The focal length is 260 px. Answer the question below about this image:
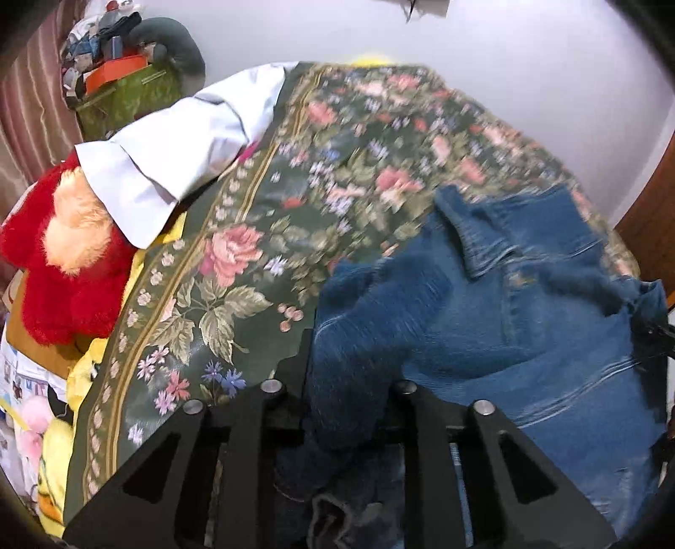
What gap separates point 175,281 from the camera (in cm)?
15.5

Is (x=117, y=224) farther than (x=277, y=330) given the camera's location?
Yes

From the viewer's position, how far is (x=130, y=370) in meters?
0.108

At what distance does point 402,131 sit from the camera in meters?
0.319

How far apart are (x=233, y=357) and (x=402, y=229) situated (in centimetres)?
17.7

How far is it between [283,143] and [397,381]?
27.9cm

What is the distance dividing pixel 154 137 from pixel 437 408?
0.398 m

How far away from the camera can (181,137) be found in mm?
262

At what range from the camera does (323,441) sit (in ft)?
0.237

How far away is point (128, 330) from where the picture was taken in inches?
4.97

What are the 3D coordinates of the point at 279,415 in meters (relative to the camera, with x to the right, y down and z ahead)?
(-0.018, 0.042, 0.067)

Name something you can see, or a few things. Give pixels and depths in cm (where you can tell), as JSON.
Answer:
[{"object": "red plush toy", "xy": [63, 270]}, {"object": "white cloth", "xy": [182, 148], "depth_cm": 25.5}, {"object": "denim jacket", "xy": [527, 330], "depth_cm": 16.4}, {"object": "floral bedspread", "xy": [262, 262], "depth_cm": 17.2}]

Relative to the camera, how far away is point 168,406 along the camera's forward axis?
0.348 ft

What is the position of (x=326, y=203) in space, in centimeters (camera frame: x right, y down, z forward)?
(-1.0, -6.0, 22.0)

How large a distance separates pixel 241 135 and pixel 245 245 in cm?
23.9

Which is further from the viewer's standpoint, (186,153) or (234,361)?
(186,153)

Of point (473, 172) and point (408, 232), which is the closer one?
point (408, 232)

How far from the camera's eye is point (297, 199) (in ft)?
0.804
